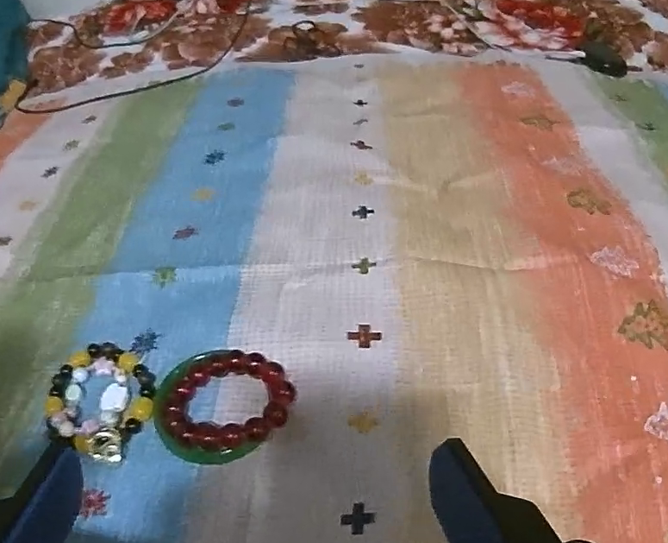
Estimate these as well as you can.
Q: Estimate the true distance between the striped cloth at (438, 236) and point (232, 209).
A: 16.8 centimeters
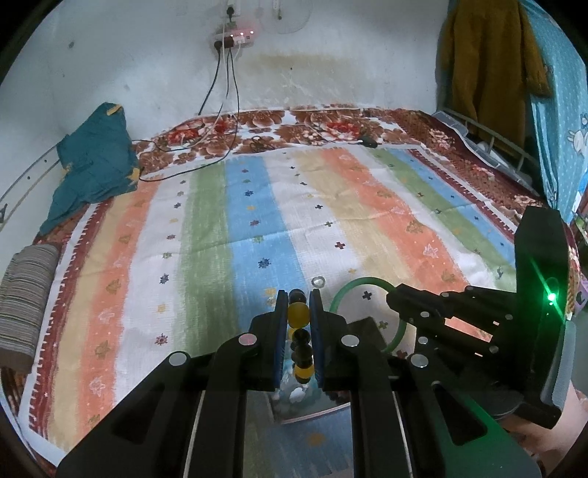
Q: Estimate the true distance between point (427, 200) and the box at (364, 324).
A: 47.7 centimeters
